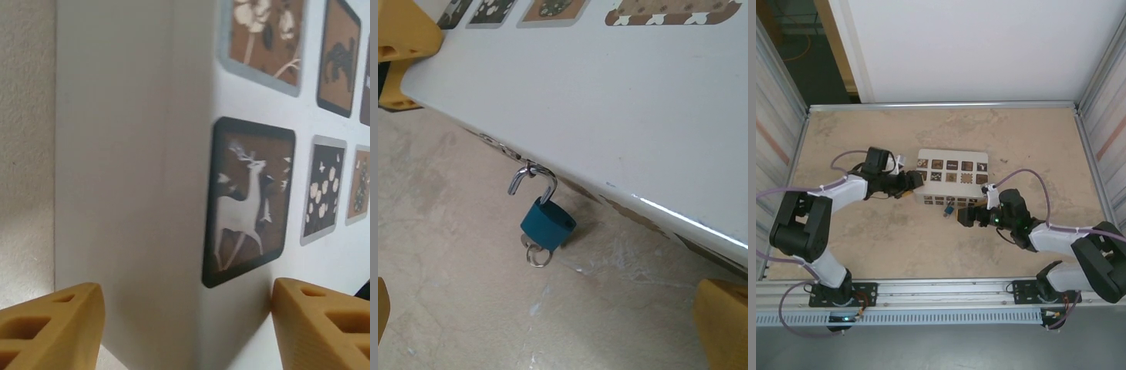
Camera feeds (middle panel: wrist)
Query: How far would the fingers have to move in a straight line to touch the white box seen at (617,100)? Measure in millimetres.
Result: 61 millimetres
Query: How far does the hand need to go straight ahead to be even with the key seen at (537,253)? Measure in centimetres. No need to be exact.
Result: 8 centimetres
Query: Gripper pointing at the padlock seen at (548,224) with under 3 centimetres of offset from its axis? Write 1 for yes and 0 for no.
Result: 1
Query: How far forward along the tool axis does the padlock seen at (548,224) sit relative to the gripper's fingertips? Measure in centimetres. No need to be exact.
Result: 6 centimetres
